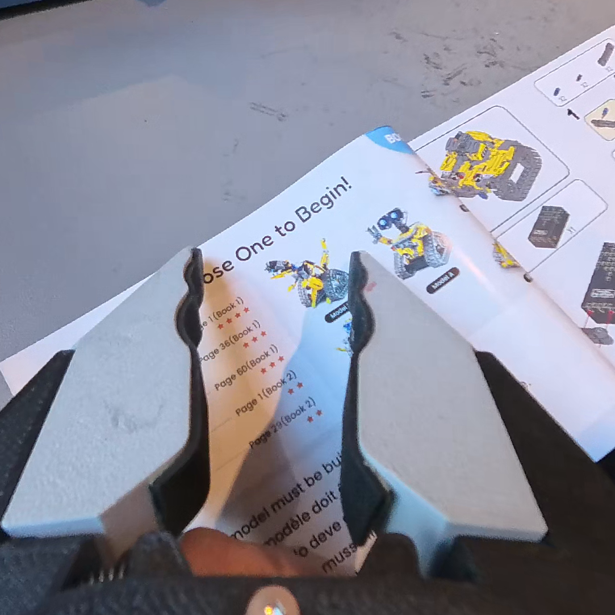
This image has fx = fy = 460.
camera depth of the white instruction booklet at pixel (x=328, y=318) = 6.5 inches.
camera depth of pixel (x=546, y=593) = 2.3 inches.
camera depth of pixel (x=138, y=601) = 2.0 inches.
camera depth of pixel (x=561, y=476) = 2.8 inches.
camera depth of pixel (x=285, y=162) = 7.5 inches.
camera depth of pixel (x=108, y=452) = 2.8 inches.
